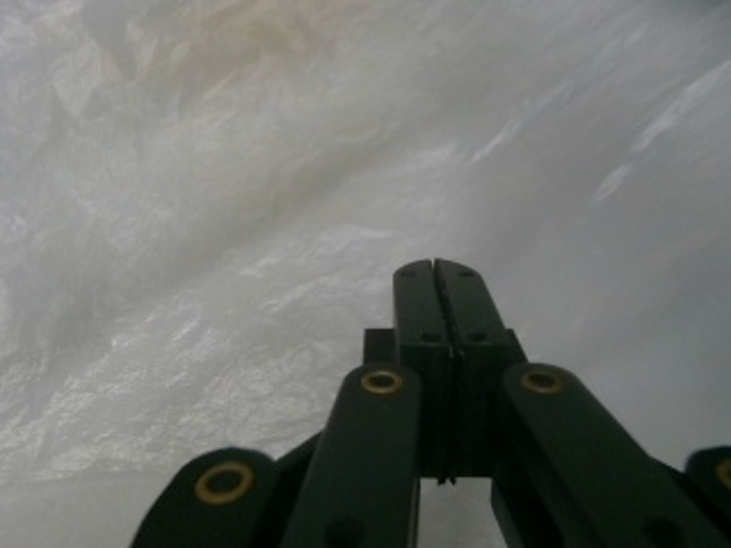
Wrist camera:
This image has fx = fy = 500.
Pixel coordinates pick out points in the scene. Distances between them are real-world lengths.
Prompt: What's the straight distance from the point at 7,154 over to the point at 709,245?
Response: 24.0 centimetres

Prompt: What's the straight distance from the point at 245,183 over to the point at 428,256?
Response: 6.6 centimetres

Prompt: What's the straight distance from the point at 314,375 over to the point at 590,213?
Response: 11.0 centimetres

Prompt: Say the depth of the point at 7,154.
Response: 17.1 centimetres

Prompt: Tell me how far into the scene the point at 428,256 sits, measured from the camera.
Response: 15.6 centimetres

